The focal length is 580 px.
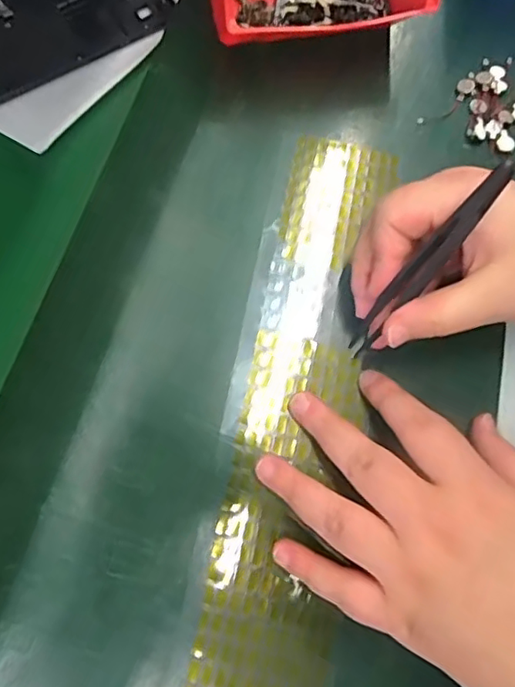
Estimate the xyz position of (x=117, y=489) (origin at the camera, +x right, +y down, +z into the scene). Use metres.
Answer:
(-0.066, 0.068, 0.277)

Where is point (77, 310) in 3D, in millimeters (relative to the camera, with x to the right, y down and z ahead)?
(-93, -18, 297)

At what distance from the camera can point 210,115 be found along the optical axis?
0.333 meters

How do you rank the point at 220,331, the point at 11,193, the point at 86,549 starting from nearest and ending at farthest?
the point at 86,549
the point at 220,331
the point at 11,193

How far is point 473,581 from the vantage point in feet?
0.756

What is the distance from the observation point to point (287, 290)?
0.306 metres

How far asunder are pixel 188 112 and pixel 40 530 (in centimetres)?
23.7

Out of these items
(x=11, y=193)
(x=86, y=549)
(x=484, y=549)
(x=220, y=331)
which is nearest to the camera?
(x=484, y=549)

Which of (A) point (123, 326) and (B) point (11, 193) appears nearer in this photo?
(A) point (123, 326)

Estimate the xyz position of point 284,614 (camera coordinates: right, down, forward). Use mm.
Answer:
(11, 118, 268)

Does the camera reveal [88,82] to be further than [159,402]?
Yes

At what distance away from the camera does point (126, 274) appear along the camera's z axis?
0.993 feet

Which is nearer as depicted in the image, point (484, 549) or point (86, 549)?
point (484, 549)

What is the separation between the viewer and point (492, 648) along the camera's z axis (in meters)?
0.223

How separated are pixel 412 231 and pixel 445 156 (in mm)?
103

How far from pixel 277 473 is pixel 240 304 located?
0.284 feet

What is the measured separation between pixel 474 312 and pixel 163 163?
0.183 meters

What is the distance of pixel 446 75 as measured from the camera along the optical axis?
1.137 ft

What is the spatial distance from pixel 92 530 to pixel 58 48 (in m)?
0.283

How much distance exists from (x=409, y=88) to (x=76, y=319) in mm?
238

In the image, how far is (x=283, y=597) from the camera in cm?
27.0

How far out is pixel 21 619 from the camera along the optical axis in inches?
10.18

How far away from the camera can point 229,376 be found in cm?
29.4
